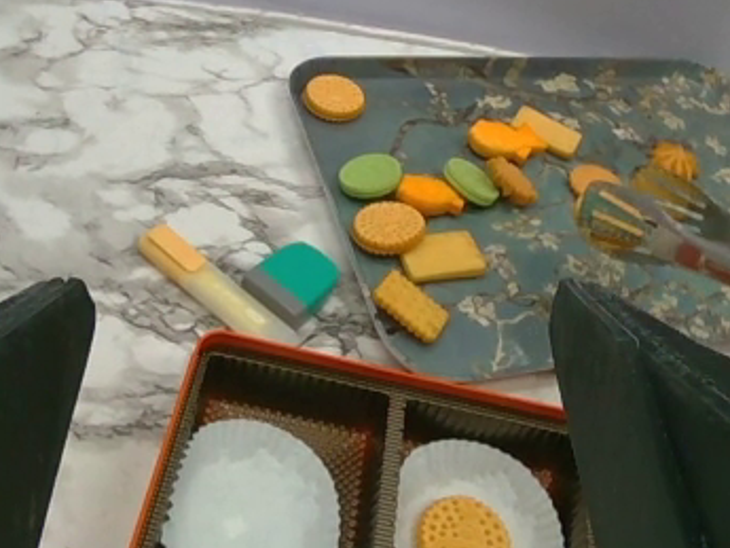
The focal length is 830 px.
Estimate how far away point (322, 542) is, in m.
0.40
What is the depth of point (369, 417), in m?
0.44
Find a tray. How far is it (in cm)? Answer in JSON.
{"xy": [629, 102], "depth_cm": 75.5}
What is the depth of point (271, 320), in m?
0.49
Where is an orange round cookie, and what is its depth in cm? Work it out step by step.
Location: (464, 544)
Opposite edges: (417, 544), (511, 544)
Apparent size = 511 - 417 = 94 px
Real size ≈ 4.9 cm
Distance from the camera = focal length · real size / apparent size = 830 · 4.9 / 94 = 43.3 cm
